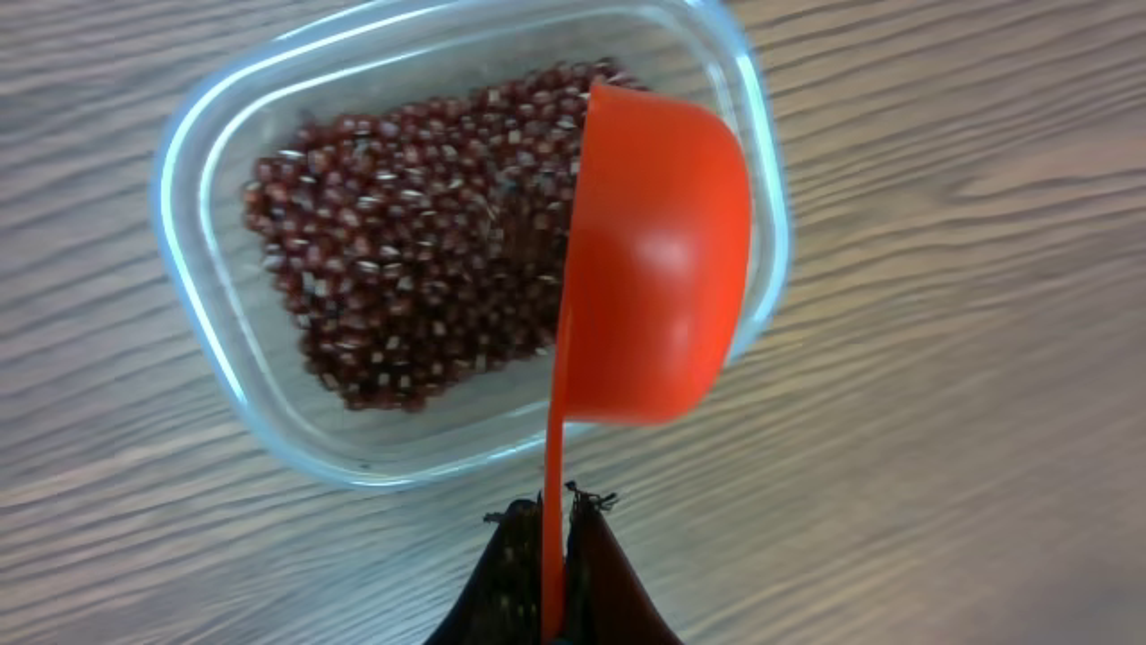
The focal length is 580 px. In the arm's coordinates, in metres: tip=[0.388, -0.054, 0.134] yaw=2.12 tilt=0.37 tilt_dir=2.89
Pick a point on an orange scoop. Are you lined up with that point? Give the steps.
Orange scoop: at (663, 205)
Going straight down, the gripper lands at: (484, 372)
Error right in the image ≈ 0.021 m
Error up in the image ≈ 0.053 m
Image right, in the arm's axes = (cos(yaw), sin(yaw)) = (cos(2.12), sin(2.12)) = (-0.522, 0.853)
Image up, in the arm's axes = (-sin(yaw), cos(yaw)) = (-0.853, -0.522)
Move = error right × image right + error up × image up = 0.021 × (-0.522, 0.853) + 0.053 × (-0.853, -0.522) = (-0.056, -0.010) m
Goal = tip + move = (0.388, -0.054) + (-0.056, -0.010) = (0.332, -0.064) m
Distance to move = √((-0.056)² + (-0.010)²) = 0.057 m
Lined up (within 0.02 m)? 0.057 ≥ 0.02, so no
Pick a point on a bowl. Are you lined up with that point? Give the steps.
Bowl: at (471, 33)
Going straight down, the gripper lands at: (484, 372)
Error right in the image ≈ -0.001 m
Error up in the image ≈ 0.112 m
Image right, in the arm's axes = (cos(yaw), sin(yaw)) = (cos(2.12), sin(2.12)) = (-0.522, 0.853)
Image up, in the arm's axes = (-sin(yaw), cos(yaw)) = (-0.853, -0.522)
Move = error right × image right + error up × image up = -0.001 × (-0.522, 0.853) + 0.112 × (-0.853, -0.522) = (-0.095, -0.059) m
Goal = tip + move = (0.388, -0.054) + (-0.095, -0.059) = (0.293, -0.113) m
Distance to move = √((-0.095)² + (-0.059)²) = 0.112 m
Lined up (within 0.02 m)? 0.112 ≥ 0.02, so no
